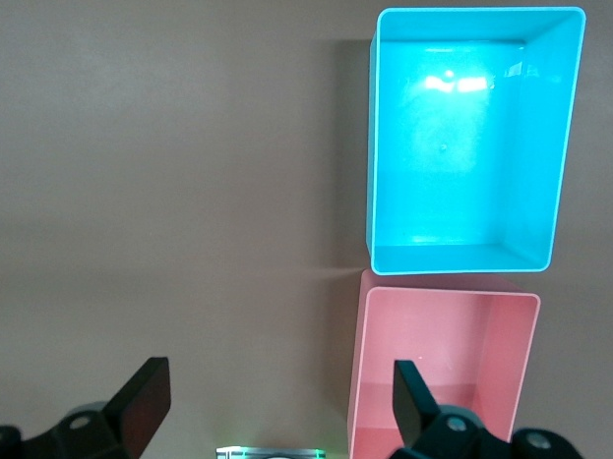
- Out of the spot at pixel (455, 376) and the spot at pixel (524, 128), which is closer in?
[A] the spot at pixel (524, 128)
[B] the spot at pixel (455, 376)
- [A]
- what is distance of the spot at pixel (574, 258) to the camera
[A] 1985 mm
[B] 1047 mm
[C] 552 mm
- [C]
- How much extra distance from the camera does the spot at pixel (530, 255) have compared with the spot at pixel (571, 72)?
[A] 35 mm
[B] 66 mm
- [B]
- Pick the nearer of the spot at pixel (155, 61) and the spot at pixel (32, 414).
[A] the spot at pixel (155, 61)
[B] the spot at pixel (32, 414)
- [A]
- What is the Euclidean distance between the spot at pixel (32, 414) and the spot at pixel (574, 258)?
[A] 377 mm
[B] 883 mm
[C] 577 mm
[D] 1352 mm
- [B]
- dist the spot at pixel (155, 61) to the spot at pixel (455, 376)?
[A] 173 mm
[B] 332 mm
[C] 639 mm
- [C]
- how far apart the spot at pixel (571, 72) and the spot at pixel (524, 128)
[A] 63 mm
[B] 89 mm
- [B]
